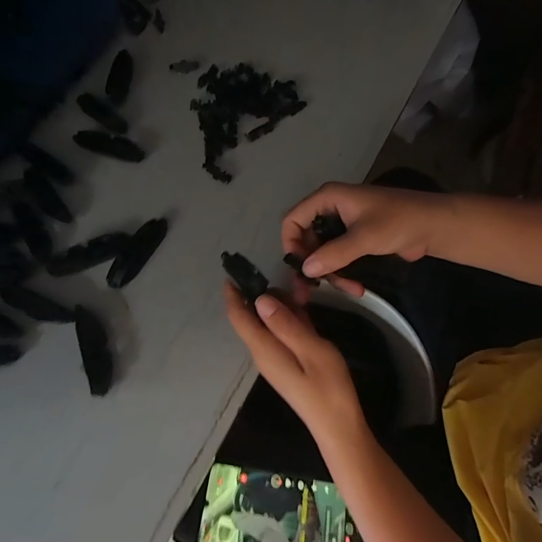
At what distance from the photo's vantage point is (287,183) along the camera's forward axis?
0.37 meters

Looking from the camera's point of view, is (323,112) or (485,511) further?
(323,112)

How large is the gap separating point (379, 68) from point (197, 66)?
9.41 inches

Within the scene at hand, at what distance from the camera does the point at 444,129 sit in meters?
1.02

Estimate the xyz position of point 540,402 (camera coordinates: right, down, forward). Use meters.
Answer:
(0.261, 0.127, 0.339)

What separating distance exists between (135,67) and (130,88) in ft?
0.12

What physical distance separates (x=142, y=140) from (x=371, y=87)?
0.29 meters

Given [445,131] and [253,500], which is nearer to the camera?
[253,500]

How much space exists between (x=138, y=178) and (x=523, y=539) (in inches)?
18.63

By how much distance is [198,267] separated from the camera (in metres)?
0.34

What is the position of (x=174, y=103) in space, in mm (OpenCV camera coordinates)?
(-116, -202, 422)

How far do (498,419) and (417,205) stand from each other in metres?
0.26

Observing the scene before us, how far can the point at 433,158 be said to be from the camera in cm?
108.6

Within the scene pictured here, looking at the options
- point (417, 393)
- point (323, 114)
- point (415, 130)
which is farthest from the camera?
point (415, 130)

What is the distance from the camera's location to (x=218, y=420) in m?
0.28

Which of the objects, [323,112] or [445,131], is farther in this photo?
[445,131]

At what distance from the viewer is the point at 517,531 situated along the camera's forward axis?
0.29 m

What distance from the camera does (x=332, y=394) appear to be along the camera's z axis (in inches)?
8.81

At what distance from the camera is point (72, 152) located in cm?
38.4

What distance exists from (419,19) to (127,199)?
1.530ft

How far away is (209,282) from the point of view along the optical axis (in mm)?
333

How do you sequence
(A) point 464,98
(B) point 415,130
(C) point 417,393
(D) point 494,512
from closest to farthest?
(D) point 494,512, (C) point 417,393, (A) point 464,98, (B) point 415,130

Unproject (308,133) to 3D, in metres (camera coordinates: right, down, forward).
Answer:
(0.043, -0.157, 0.400)
